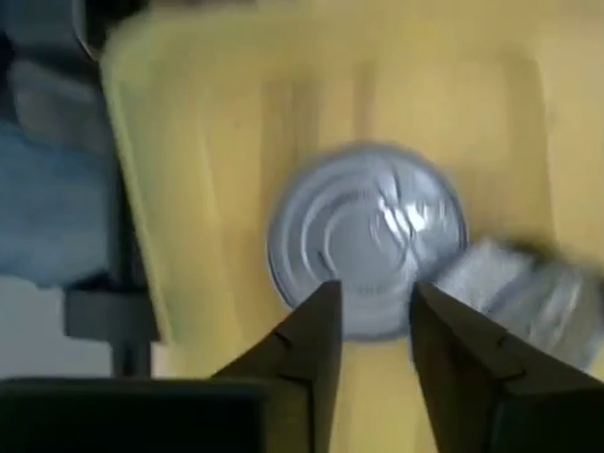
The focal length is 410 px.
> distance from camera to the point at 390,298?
around 16.8 centimeters
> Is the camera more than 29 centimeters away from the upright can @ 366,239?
no
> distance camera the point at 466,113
around 19.1 centimeters
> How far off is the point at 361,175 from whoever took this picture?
around 16.5 centimeters
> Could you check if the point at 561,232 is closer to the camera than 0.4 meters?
yes
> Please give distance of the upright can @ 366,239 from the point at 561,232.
around 10.9 centimeters
